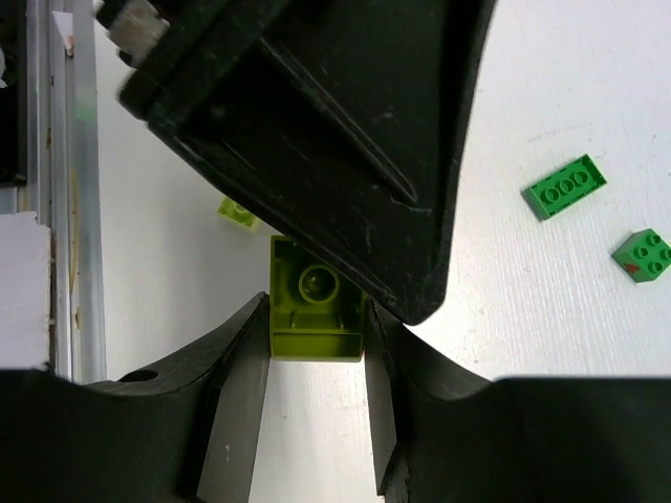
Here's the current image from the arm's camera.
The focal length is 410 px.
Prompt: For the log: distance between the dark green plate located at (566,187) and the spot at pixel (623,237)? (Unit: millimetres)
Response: My estimate is 67 millimetres.

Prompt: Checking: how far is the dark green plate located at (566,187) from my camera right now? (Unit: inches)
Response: Roughly 14.0 inches from the viewpoint.

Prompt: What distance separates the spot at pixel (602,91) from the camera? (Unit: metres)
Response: Its depth is about 0.380 metres.

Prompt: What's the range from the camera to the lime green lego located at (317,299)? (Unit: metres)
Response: It's roughly 0.133 metres from the lens.

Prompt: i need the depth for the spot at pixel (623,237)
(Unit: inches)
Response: Depth: 14.0 inches.

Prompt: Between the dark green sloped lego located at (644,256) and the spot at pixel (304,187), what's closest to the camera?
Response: the spot at pixel (304,187)

